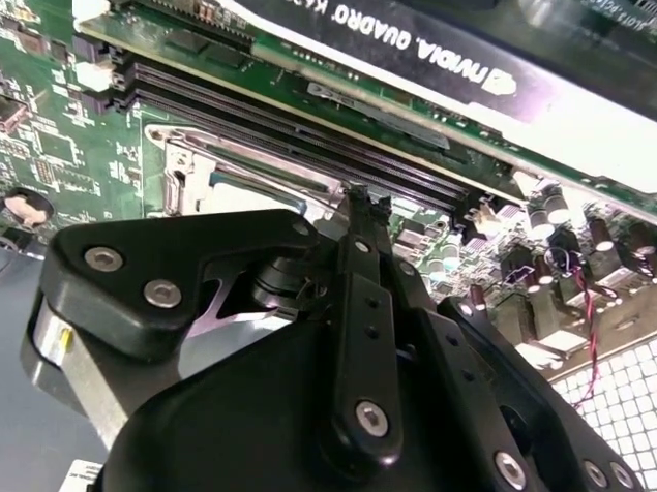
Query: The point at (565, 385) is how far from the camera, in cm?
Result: roughly 19.3 cm
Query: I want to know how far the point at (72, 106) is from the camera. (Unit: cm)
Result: roughly 16.2 cm
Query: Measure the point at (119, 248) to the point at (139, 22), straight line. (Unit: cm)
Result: roughly 7.7 cm
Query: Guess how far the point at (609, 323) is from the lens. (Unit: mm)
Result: roughly 180 mm
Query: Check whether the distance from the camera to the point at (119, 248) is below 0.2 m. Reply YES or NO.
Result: YES
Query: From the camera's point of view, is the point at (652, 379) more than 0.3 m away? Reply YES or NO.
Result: NO
